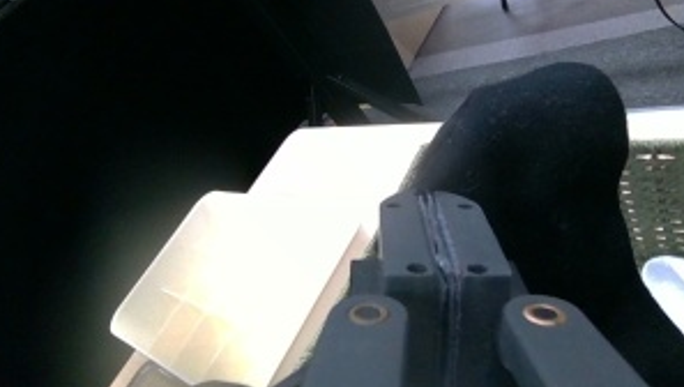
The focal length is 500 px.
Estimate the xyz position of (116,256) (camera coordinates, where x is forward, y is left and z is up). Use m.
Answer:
(1.384, 0.601, -0.171)

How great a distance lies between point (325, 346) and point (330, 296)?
358 mm

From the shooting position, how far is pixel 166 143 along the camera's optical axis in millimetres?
1472

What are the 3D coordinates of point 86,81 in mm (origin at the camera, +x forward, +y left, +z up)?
(1326, 647, 284)

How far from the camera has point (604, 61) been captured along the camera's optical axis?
142.4cm

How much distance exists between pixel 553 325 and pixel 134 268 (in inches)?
58.52

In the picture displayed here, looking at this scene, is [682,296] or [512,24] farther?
[512,24]

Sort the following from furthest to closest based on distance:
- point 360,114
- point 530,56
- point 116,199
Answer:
point 360,114 → point 530,56 → point 116,199

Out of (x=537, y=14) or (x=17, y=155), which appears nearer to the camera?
(x=17, y=155)

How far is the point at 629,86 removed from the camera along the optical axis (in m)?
1.31

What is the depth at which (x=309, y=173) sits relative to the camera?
2.248ft

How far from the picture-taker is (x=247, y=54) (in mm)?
1632

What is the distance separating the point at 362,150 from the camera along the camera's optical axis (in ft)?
2.12

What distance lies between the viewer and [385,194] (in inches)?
22.10

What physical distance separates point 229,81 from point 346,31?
1.306 feet

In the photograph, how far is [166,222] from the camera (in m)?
1.48

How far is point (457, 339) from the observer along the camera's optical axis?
81mm

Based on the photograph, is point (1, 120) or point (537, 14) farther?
point (537, 14)

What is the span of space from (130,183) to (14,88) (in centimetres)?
33.8

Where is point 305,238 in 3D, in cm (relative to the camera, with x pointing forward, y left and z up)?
(54.2, 3.8, -4.8)

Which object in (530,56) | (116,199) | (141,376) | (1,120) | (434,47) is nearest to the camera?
(141,376)

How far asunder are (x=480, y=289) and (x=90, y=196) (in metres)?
1.43

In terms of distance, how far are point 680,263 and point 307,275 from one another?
33.7 centimetres
